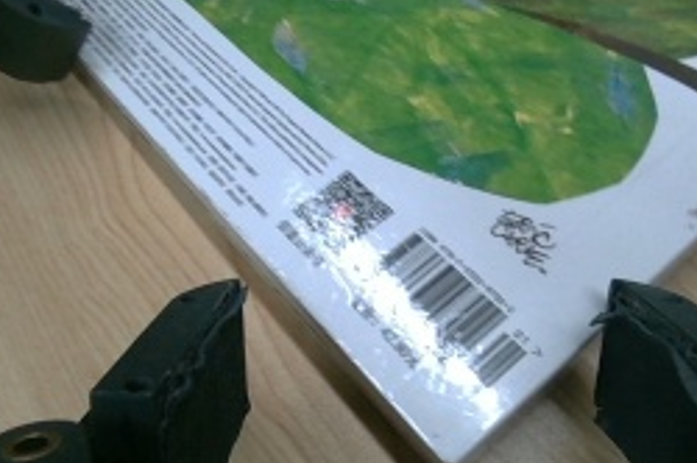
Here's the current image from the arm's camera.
From the camera's view, the space between the QR code at (341, 213) and the book at (466, 126) lies on which side of the book at (466, 126), left or right?
Left
After swapping the positions of the book at (466, 126) and the QR code at (341, 213) in an editor, which side of the QR code at (341, 213) is the book at (466, 126) on, left or right?
Left
